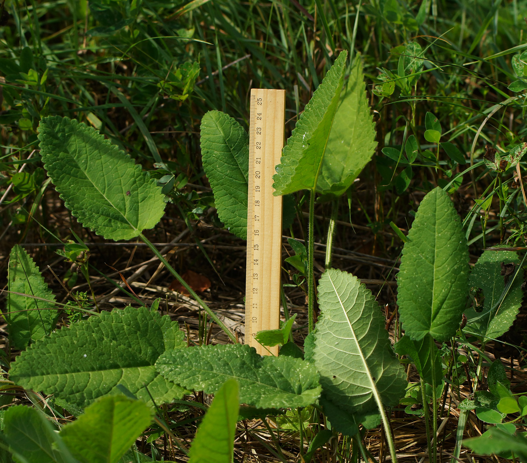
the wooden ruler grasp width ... 2.3 cm.
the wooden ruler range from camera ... 49.6 cm.
